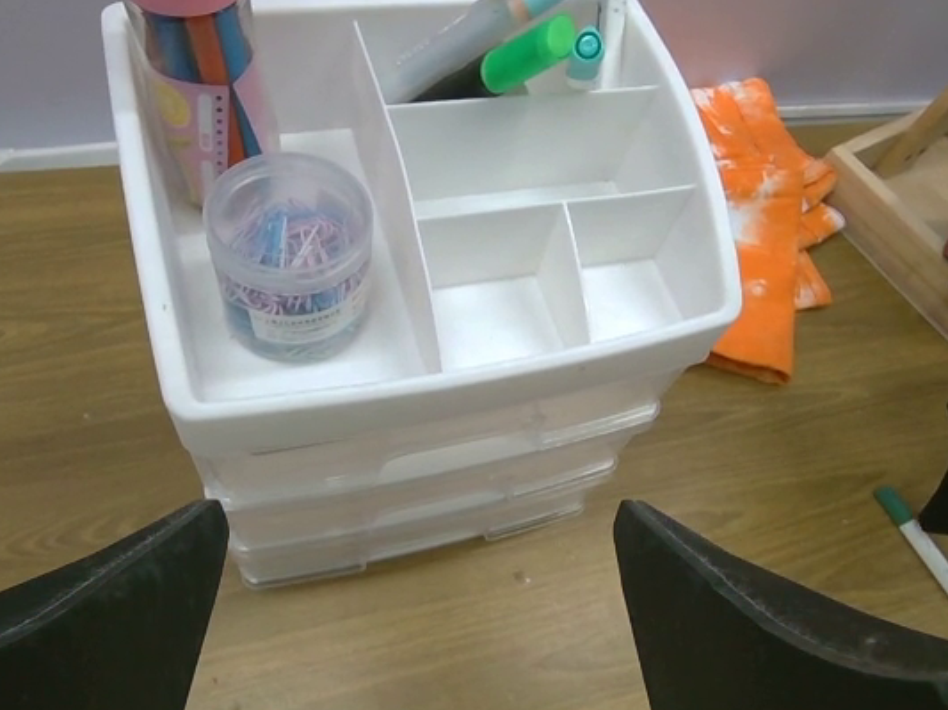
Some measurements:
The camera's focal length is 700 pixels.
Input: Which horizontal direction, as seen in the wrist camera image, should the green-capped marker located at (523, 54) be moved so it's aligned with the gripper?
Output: Left.
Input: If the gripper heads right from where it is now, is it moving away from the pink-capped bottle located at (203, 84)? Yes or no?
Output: Yes.
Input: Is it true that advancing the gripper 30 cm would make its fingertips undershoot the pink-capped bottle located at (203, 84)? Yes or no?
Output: No.
